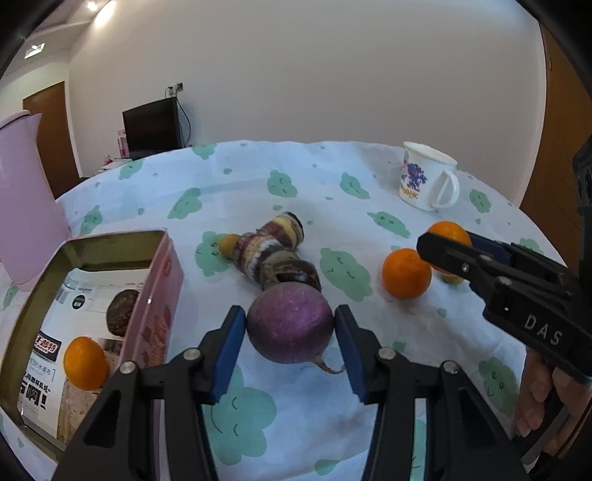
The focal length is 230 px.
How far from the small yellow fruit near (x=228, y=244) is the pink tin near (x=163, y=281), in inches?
2.9 inches.
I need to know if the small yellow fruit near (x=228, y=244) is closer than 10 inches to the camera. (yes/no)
Yes.
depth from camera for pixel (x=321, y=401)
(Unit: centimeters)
11.8 centimeters.
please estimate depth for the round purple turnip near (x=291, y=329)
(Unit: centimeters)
10.2 centimeters.
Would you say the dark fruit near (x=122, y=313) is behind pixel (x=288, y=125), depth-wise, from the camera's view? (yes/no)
No.
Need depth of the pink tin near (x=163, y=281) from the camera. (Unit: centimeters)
14.7 centimeters.
